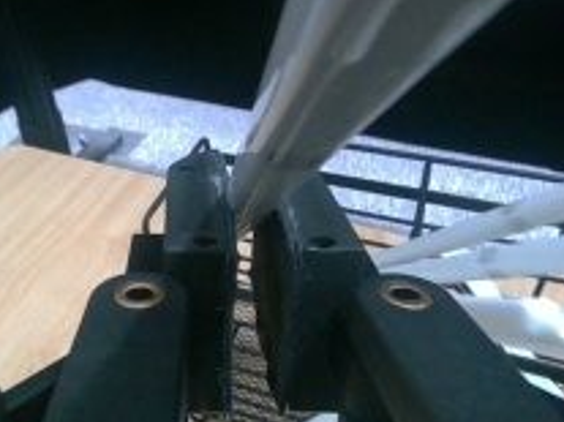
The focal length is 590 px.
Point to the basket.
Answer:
(426, 194)

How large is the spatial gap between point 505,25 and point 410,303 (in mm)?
1141

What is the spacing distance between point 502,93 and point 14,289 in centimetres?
101.4

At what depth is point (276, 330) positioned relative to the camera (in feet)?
0.277

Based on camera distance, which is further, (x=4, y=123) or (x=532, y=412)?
(x=4, y=123)

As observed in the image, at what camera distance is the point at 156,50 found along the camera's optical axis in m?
1.394

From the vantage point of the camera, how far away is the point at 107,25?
1402mm

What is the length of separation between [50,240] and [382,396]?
41.3 cm

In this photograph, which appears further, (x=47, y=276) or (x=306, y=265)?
(x=47, y=276)

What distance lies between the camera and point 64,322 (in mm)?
375

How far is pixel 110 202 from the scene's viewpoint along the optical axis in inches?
18.41

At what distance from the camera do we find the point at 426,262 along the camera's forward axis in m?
0.184

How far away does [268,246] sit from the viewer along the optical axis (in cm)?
9.2

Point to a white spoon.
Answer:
[380, 6]

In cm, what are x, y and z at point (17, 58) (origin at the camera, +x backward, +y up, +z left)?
(-130.3, 36.1, 62.2)

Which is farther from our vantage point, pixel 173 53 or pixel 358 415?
pixel 173 53

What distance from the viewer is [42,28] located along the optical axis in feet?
4.373

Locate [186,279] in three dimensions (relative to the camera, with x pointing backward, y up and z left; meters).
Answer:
(-0.077, -0.009, 0.013)
